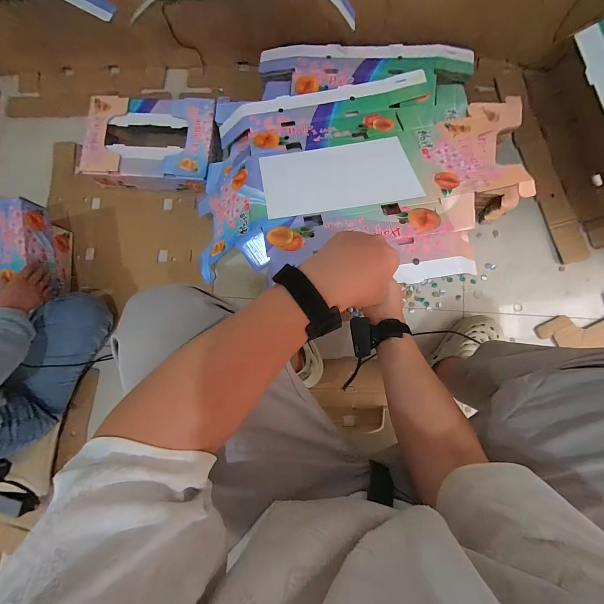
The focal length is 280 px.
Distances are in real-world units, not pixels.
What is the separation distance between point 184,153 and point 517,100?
96.8 cm

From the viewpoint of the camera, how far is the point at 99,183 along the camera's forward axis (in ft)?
3.200

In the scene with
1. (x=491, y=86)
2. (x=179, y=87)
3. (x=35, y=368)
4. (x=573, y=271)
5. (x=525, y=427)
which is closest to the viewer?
(x=525, y=427)

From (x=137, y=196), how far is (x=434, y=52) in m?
1.028

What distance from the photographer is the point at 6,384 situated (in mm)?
688

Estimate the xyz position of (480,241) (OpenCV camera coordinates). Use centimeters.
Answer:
(55.1, -18.7, 88.0)

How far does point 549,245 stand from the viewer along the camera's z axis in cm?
85.7

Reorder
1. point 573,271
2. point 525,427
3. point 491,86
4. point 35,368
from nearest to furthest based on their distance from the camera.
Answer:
point 525,427
point 35,368
point 573,271
point 491,86

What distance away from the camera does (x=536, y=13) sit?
816 mm

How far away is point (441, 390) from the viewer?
0.414 meters

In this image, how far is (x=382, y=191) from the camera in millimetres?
655

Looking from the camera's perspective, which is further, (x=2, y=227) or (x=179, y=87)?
(x=179, y=87)

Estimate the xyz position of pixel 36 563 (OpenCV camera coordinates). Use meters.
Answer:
(-0.169, 0.166, 0.181)

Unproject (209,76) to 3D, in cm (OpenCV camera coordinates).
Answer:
(-33.8, -82.6, 104.0)

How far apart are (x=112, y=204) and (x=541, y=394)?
48.22 inches

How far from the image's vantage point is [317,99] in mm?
815

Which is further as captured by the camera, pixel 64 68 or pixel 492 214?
pixel 64 68

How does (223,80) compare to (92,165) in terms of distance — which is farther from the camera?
(223,80)

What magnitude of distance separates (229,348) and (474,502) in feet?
0.910

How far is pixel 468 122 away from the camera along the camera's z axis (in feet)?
2.495

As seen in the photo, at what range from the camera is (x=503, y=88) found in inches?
37.34

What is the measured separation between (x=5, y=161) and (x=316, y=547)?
158.5 centimetres

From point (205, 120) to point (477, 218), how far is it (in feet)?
2.915
